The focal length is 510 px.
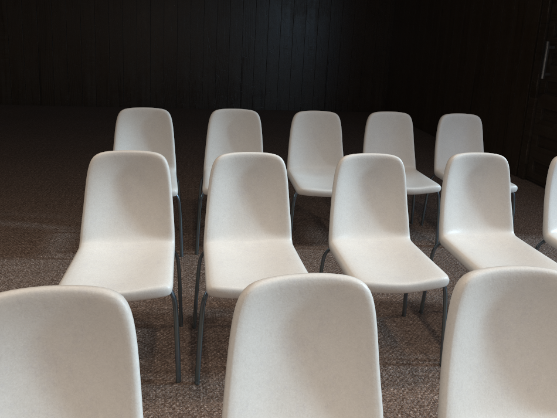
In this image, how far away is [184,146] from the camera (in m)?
6.14

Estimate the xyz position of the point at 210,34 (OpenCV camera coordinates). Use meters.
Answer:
(-1.12, -2.85, 8.16)

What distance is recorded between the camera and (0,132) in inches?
248

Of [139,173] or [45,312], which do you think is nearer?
[45,312]

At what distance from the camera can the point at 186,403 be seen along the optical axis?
2.24 m

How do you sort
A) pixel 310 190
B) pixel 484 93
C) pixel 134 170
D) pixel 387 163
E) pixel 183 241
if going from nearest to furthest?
pixel 134 170 → pixel 387 163 → pixel 310 190 → pixel 183 241 → pixel 484 93

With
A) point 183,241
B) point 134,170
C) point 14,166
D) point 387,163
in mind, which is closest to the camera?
point 134,170

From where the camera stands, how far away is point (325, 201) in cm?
456

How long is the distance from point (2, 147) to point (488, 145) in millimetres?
5592

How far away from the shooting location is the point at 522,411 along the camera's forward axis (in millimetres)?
1562

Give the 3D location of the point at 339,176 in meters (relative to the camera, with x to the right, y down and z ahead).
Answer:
(0.30, -0.16, 2.58)

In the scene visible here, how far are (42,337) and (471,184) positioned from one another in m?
2.25

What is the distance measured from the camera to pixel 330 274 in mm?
1392

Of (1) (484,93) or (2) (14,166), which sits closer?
(2) (14,166)

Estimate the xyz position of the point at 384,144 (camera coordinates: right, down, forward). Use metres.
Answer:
(0.82, -0.50, 3.94)

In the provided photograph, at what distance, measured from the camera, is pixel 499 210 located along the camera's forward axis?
283 cm

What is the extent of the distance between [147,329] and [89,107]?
638 centimetres

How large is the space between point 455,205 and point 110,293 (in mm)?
2043

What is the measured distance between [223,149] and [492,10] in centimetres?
408

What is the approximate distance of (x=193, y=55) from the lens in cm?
824

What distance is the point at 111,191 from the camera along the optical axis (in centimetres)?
247

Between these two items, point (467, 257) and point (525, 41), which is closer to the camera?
point (467, 257)

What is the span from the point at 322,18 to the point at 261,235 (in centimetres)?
672
